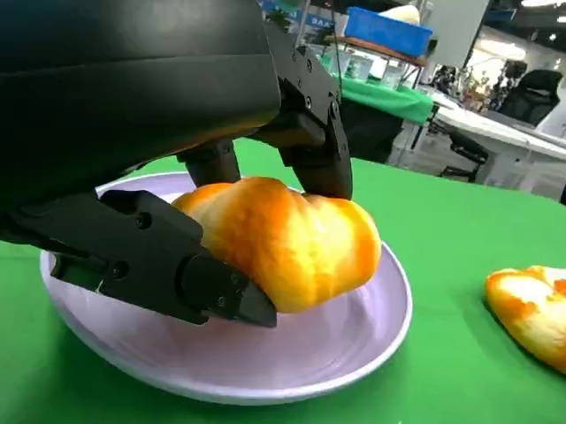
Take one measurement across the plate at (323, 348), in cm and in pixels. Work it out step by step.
True span: about 14.3 cm
Edge pixels: (71, 330), (409, 321)
Span in the image = sqrt((409 - 71)^2 + (330 - 321)^2) = 338 px
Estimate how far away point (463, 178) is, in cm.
344.4
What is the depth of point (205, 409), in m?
0.132
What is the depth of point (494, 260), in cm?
32.2
